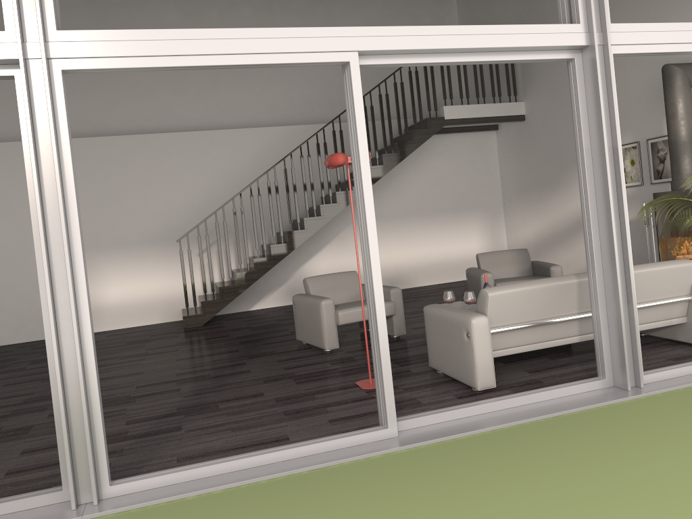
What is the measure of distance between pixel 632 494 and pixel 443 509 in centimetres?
79

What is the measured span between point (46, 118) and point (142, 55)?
56cm

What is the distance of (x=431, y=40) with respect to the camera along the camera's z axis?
3.49m

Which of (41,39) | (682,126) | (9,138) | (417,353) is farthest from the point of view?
(9,138)

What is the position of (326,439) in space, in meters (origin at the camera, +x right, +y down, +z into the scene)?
(-0.11, 1.13, 3.33)

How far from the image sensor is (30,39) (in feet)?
9.56

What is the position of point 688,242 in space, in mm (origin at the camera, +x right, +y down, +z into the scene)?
(3888, 67, 6789)

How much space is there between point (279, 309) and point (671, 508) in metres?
7.66

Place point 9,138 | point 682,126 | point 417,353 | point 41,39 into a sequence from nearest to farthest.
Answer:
1. point 41,39
2. point 417,353
3. point 682,126
4. point 9,138

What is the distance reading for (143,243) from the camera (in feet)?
31.0

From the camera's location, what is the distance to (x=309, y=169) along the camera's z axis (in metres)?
9.18

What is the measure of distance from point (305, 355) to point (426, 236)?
17.4 ft

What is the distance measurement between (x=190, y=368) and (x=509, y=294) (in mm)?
3312

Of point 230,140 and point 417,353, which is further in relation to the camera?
point 230,140

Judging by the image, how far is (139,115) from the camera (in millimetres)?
10395

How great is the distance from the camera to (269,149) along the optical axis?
10003 millimetres

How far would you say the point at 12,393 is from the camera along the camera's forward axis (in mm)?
5641

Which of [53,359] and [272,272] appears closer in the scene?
[53,359]

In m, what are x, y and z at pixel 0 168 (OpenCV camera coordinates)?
(-5.14, -1.01, 8.90)

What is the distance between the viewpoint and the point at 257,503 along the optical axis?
2807mm

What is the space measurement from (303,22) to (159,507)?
9.87 metres

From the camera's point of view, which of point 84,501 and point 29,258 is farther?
point 29,258

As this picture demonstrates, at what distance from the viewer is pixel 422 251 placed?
35.2ft
